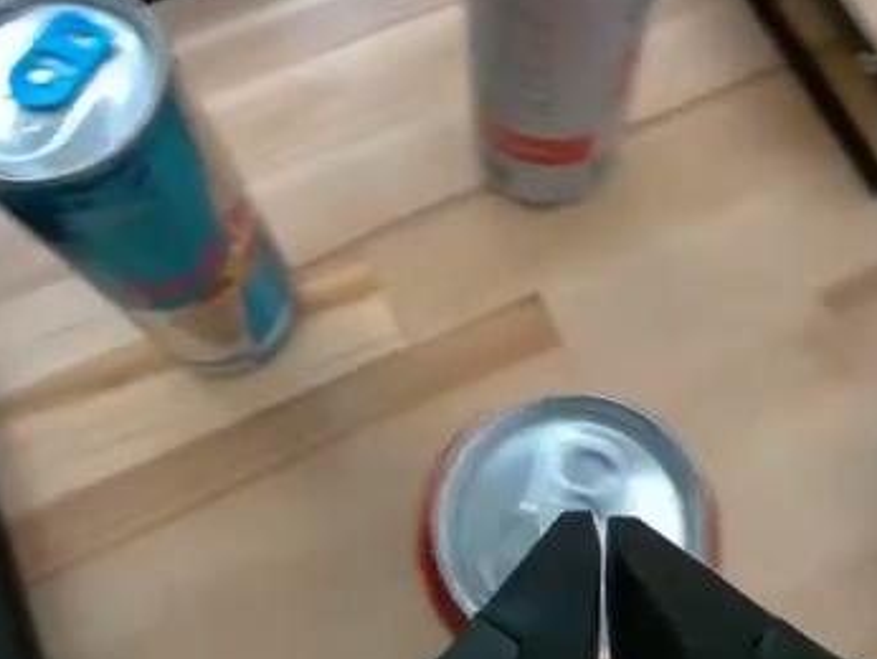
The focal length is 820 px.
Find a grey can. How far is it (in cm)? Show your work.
Location: (558, 64)
Edges: (472, 74), (634, 74)
Size in pixels = 634 - 472 = 162 px
True size ≈ 5.0 cm
Depth = focal length * true size / size in pixels = 820 * 5.0 / 162 = 25.3 cm
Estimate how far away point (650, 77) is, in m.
0.332
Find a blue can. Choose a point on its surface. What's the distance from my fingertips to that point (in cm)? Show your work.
Where the fingertips would meet: pixel (602, 549), depth ≈ 11.0 cm
Blue can: pixel (102, 166), depth ≈ 17.0 cm
Ahead = object depth - fingertip depth = 17.0 - 11.0 = 6.0 cm
Right of the fingertips ≈ -9.9 cm
Down from the fingertips ≈ -6.9 cm
Total distance = sqrt(ahead^2 + right^2 + down^2) = sqrt(6.0^2 + (-9.9)^2 + (-6.9)^2) = 13.5 cm
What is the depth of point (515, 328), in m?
0.302
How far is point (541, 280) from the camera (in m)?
0.307
